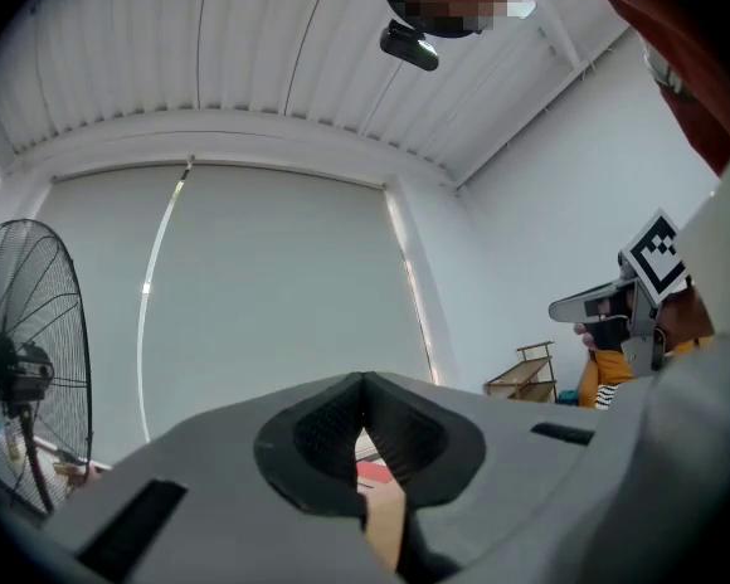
In camera coordinates, pixel (x=235, y=355) has a depth of 0.81 m.
Seen from the camera, of pixel (x=526, y=306) and pixel (x=384, y=351) the further one is pixel (x=526, y=306).
By my estimate, pixel (x=381, y=212) is 1.68 m from the camera.
